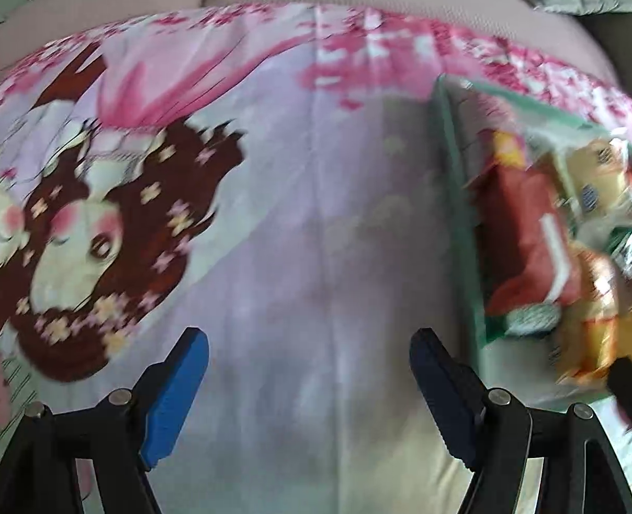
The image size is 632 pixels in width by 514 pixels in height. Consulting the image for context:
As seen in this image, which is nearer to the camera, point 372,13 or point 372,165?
point 372,165

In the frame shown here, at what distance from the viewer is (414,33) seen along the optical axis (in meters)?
0.26

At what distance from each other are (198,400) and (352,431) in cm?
8.0

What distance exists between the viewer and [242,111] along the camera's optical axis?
210mm

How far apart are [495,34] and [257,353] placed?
449mm

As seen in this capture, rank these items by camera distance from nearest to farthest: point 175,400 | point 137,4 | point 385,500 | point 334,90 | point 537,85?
point 175,400 < point 385,500 < point 334,90 < point 537,85 < point 137,4

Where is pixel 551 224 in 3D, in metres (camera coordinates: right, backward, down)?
(0.120, -0.131, -0.015)

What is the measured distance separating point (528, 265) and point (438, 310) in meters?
0.06

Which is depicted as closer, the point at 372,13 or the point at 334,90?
the point at 334,90

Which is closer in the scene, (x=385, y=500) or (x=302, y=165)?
(x=385, y=500)

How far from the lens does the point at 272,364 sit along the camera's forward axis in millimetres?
155

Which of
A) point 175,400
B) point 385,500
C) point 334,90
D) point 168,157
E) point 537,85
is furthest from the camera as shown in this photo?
point 537,85

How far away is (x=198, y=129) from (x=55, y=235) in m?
0.13

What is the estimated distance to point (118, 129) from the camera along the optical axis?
0.659ft

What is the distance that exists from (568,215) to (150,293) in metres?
0.26

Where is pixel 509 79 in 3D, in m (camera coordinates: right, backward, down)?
(0.200, -0.247, -0.179)

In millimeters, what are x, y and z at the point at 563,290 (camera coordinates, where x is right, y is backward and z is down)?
(125, -126, 18)

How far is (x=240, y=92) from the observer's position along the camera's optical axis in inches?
8.56

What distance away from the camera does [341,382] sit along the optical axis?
0.15m

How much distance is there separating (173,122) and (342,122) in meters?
0.12

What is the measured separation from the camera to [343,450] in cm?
14.0

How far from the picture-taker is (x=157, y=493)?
0.407 ft

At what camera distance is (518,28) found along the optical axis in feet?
0.98
